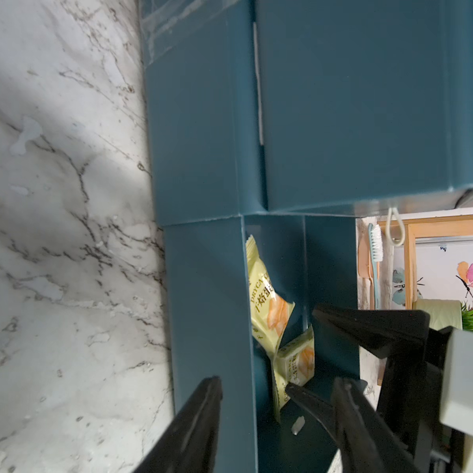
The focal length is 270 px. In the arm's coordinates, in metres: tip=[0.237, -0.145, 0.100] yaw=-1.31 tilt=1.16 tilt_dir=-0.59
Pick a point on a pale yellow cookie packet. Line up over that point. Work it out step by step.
Pale yellow cookie packet: pixel (271, 309)
Where the gripper would land: (131, 361)
Offset right in the picture: about 0.091 m
Offset up in the picture: about 0.021 m
Picture right, in the arm's axes = (cos(yaw), sin(yaw)) = (cos(-1.31), sin(-1.31)) = (0.258, -0.966)
Picture up, in the arm's axes = (-sin(yaw), cos(yaw)) = (0.966, 0.258)
Move = offset right * picture right + offset up * picture up = 0.091 * (0.258, -0.966) + 0.021 * (0.966, 0.258) = (0.044, -0.082) m
Goal = tip + move = (0.237, -0.145) + (0.044, -0.082) = (0.281, -0.227) m
Length of the move = sqrt(0.044^2 + (-0.082)^2) = 0.093 m
Lined up to begin with (within 0.02 m)? 0.093 >= 0.02, so no
